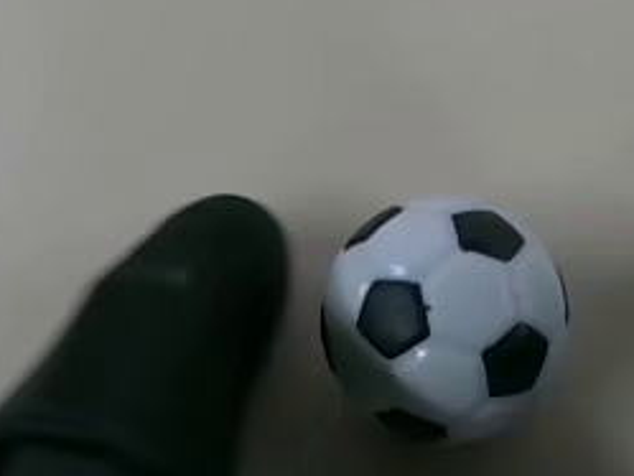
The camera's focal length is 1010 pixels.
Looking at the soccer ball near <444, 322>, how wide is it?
2.1 centimeters.
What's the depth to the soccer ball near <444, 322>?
8.3 centimeters.
